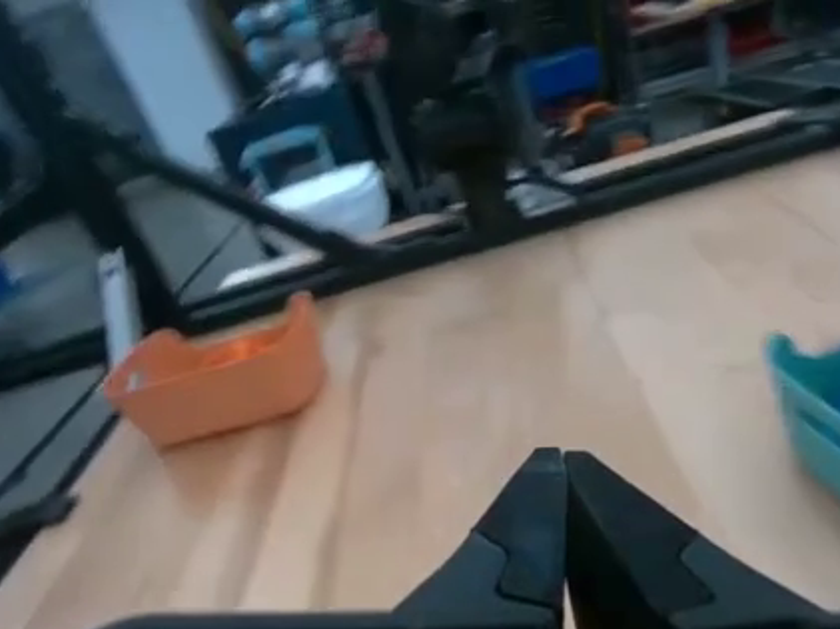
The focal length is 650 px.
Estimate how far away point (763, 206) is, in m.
0.572
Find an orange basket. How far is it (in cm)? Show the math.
Location: (190, 390)
Opposite edges: (111, 403), (319, 347)
Apparent size = sqrt((319 - 111)**2 + (403 - 347)**2) = 215 px
Physical size ~ 14.9 cm
Distance from the camera = focal length * physical size / apparent size = 650 * 14.9 / 215 = 45.0 cm
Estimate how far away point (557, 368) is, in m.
0.439
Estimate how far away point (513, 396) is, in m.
0.425
